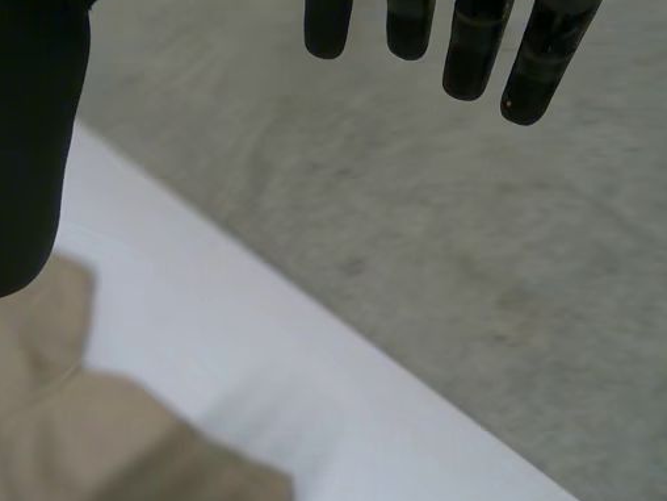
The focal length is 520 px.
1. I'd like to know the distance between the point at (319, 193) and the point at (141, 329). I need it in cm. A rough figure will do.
29 cm
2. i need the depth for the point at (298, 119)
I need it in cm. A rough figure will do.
67 cm
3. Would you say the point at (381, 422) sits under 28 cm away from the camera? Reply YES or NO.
NO
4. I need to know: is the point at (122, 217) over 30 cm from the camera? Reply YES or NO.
YES
